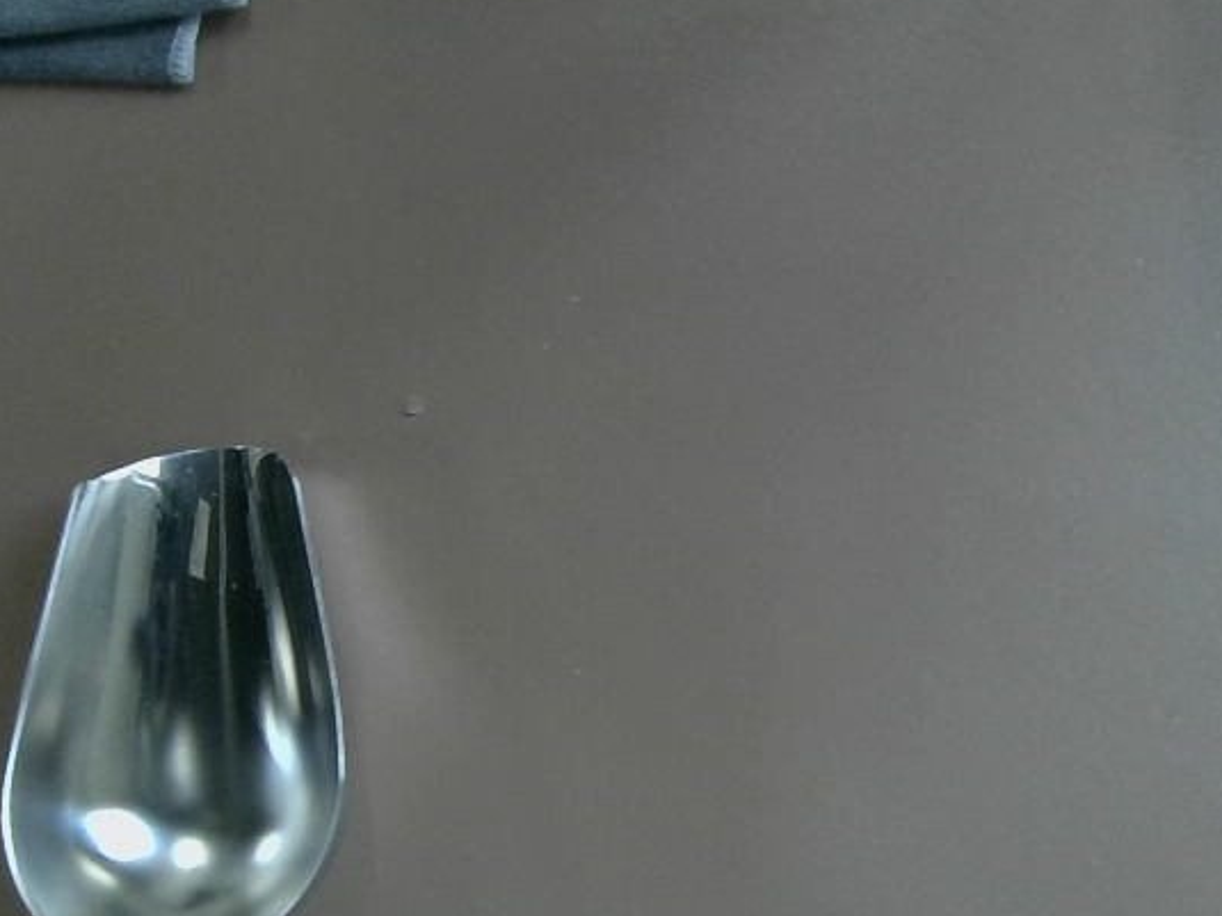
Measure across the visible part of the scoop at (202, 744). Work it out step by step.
Real size ≈ 9.3 cm
Endpoints: (21, 708), (343, 772)
Size in pixels = √((343 - 21)² + (772 - 708)²) = 328 px
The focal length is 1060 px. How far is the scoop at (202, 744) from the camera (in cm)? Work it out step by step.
Depth = focal length · real size / size in pixels = 1060 · 9.3 / 328 = 30.1 cm
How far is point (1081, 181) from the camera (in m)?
0.314
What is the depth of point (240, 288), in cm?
33.3
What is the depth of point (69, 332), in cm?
33.6
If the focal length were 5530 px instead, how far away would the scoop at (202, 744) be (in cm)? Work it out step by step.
Depth = focal length · real size / size in pixels = 5530 · 9.3 / 328 = 156.8 cm
